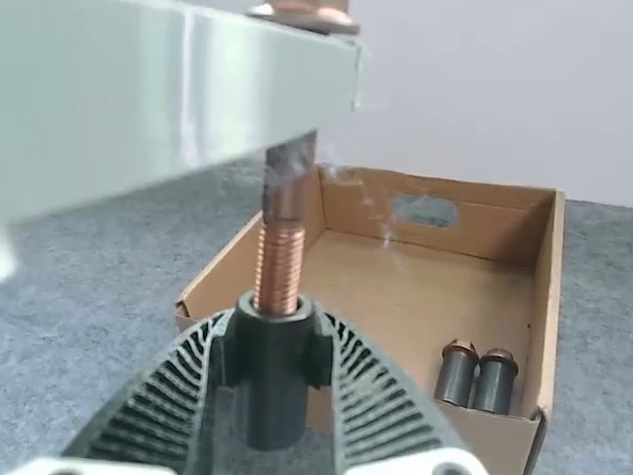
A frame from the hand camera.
Along the camera's viewing axis, point (516, 421) is 19 centimetres out.
In this image, the depth of point (431, 268) is roughly 37 centimetres.
Looking at point (427, 345) and point (415, 143), the one further back is point (415, 143).
Of point (484, 453) and point (510, 146), the one in front from the camera's view is point (484, 453).
The camera is separated from point (377, 290) by 35 centimetres.
